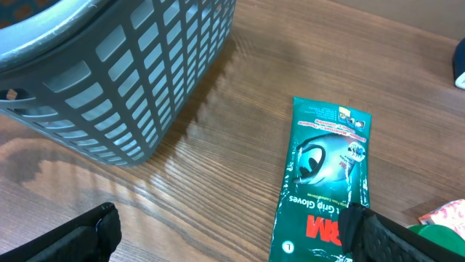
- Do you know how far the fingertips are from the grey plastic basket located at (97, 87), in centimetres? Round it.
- 14 cm
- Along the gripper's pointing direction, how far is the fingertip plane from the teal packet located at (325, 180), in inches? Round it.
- 9 in
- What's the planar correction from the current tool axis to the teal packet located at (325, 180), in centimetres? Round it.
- 14 cm right and 15 cm down
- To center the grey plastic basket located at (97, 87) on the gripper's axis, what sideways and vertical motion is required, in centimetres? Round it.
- 10 cm left and 3 cm up
